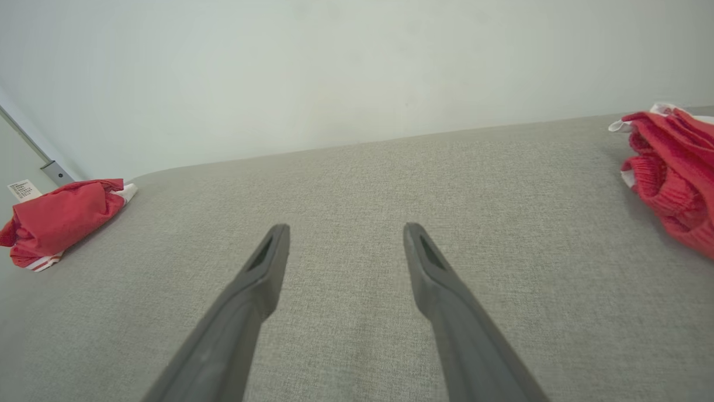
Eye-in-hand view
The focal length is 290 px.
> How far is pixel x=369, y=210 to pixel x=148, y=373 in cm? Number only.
20.8
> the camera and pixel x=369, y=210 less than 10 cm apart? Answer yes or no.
no
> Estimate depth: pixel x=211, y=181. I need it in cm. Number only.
41.4
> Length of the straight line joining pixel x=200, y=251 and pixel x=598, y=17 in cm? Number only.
57.4
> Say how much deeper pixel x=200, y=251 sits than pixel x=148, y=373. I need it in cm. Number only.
8.1
